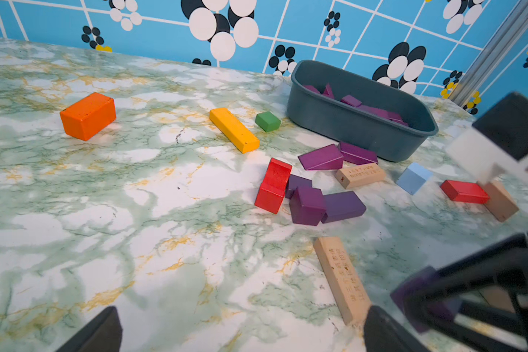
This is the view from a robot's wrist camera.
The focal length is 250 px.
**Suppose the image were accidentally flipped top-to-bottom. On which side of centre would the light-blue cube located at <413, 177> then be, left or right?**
right

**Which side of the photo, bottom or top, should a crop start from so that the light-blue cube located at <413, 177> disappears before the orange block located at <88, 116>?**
bottom

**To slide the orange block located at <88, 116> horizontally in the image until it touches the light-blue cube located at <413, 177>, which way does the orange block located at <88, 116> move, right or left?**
right

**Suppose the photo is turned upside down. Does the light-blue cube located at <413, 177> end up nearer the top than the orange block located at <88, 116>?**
yes

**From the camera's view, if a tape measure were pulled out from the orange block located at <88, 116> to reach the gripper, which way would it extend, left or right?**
right

